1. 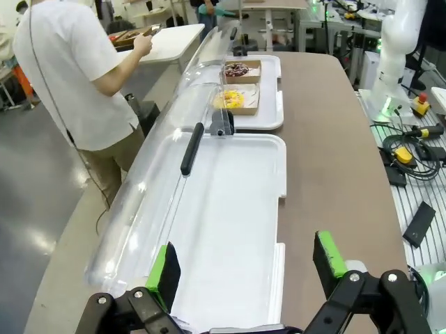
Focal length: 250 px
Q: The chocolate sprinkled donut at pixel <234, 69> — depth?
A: 0.817 meters.
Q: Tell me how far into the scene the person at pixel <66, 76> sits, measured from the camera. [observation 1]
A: 0.625 meters.
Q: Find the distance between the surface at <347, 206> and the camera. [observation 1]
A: 0.474 meters.
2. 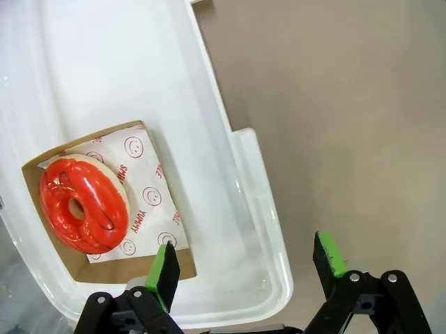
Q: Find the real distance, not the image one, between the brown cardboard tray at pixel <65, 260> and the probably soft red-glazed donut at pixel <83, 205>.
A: 0.084 meters.
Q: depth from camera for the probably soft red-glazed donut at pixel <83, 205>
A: 0.182 meters.
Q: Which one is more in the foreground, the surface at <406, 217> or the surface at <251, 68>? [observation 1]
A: The surface at <406, 217>.
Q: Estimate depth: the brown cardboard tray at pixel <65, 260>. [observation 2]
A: 0.211 meters.
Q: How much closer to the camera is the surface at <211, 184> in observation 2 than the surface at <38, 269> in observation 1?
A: 1.164 meters.
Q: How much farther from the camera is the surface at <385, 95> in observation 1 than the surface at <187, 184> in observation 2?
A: 0.593 meters.
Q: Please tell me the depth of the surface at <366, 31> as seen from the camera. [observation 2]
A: 0.166 meters.
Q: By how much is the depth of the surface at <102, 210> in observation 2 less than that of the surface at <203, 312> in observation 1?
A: 0.179 meters.
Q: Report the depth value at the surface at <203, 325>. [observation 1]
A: 0.342 meters.
